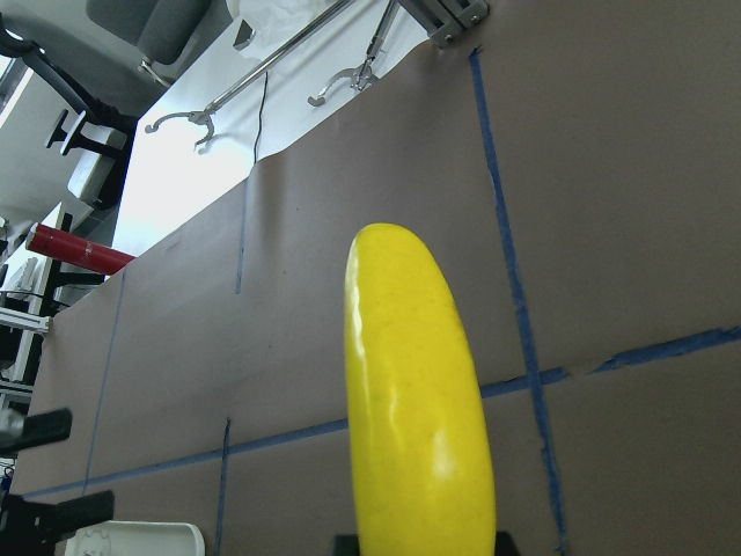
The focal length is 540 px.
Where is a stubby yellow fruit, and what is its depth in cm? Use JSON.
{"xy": [423, 475], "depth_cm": 11.8}
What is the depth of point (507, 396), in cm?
40.7
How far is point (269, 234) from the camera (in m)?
0.718
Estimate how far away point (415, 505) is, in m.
0.116
